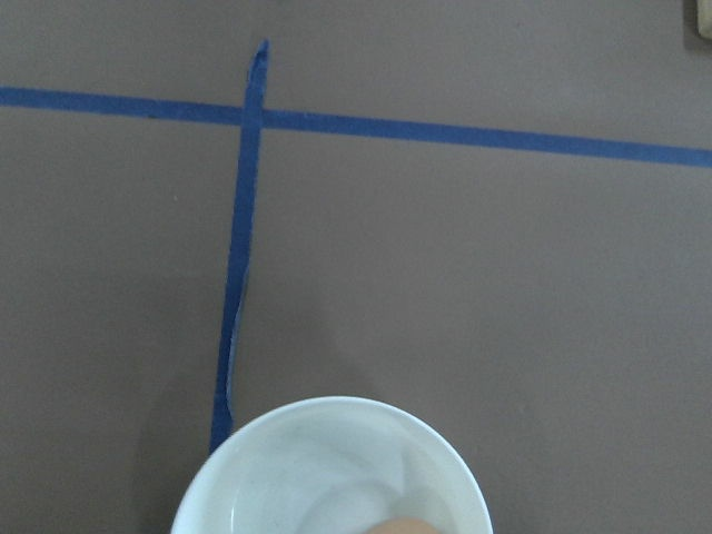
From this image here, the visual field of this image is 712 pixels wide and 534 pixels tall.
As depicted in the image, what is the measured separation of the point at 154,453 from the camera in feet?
0.753

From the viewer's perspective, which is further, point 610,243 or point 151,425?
point 610,243

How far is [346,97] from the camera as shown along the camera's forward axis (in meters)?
0.258

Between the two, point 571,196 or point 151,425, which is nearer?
point 151,425

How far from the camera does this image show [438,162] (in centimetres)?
25.8

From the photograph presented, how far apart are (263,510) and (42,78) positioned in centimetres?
22.2

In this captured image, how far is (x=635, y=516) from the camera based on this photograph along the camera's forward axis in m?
0.248

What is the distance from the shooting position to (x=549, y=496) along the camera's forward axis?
0.803ft

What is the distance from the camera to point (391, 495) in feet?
0.745

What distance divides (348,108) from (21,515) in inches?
9.30

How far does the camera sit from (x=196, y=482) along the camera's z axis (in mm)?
190

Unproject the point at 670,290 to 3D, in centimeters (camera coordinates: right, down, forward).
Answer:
(16.0, 1.1, 26.4)

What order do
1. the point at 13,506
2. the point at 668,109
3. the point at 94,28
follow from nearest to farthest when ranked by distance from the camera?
the point at 13,506
the point at 94,28
the point at 668,109

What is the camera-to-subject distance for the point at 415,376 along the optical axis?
0.245m

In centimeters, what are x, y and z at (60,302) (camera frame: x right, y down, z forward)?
(-13.3, 1.4, 23.3)

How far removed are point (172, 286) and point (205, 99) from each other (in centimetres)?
9.2

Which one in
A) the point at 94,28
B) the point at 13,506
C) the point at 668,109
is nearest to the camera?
the point at 13,506

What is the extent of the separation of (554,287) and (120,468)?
0.718ft

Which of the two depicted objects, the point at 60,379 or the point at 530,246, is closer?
the point at 60,379

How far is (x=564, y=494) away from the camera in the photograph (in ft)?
0.805

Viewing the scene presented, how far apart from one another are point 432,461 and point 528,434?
0.058 metres

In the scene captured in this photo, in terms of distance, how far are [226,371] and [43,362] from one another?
8.0 cm

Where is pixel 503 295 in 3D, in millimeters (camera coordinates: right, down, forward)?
(72, 12, 254)
